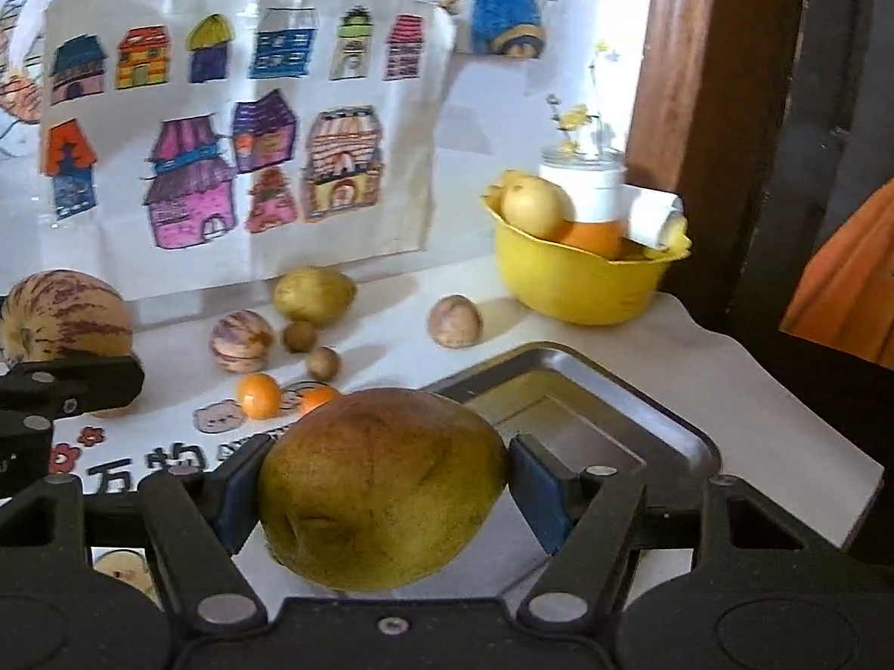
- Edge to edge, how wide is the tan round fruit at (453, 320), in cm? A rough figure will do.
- roughly 5 centimetres
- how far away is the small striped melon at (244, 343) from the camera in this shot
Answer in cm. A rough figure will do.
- roughly 42 centimetres
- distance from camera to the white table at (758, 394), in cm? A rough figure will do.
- roughly 46 centimetres
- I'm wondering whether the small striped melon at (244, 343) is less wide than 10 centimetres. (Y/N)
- Y
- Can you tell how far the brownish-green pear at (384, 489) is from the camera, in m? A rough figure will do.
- roughly 0.11 metres
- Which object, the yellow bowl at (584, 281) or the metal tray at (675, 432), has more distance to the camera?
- the yellow bowl
